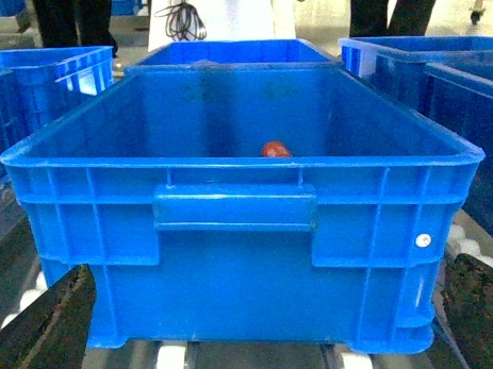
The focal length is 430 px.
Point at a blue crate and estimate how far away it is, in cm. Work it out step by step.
Position in the image: (211, 241)
Edge pixels: (20, 202), (456, 211)
Size in the image = sqrt((456 - 20)^2 + (211 - 202)^2) = 436 px
Actual size ≈ 29.0 cm
Distance = focal length * actual size / size in the image = 430 * 29.0 / 436 = 28.6 cm
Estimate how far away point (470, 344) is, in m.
0.088
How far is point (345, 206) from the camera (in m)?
0.275
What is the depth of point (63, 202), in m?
0.281
